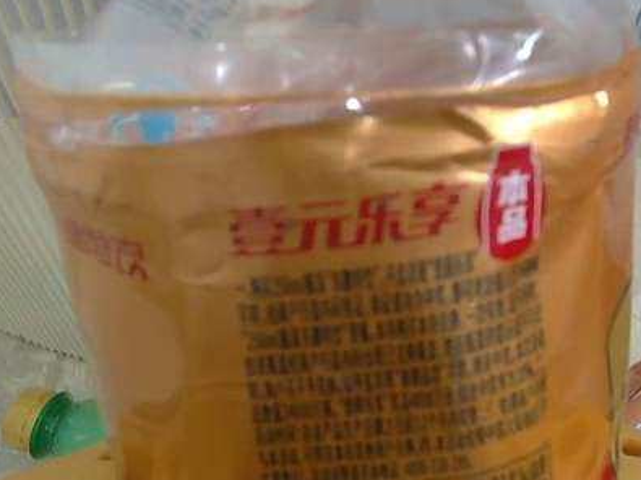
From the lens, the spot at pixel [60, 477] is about 77 mm away.
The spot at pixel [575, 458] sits 59 mm from the camera.
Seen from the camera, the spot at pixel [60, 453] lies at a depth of 312 mm.
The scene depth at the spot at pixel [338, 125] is 50 mm.
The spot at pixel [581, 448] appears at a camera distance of 59 mm.
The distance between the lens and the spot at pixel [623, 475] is 67 mm.
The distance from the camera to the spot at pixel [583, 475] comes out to 60 mm.
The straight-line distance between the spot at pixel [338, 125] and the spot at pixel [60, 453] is 310 mm.
